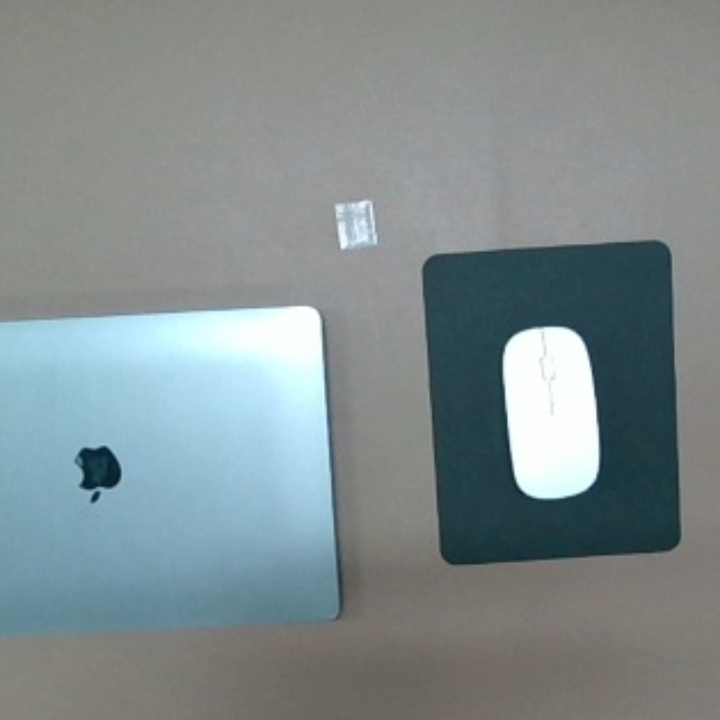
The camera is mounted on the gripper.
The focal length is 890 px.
Input: For my lab report, what is the width of the white mouse?
Output: 2 inches
Input: how far is the silver laptop at pixel (x=110, y=474) from the white mouse at pixel (x=547, y=360) in real life
Output: 12 inches
Input: What's the depth to the white mouse?
Output: 23 inches
Input: Okay, and how long is the white mouse?
Output: 5 inches
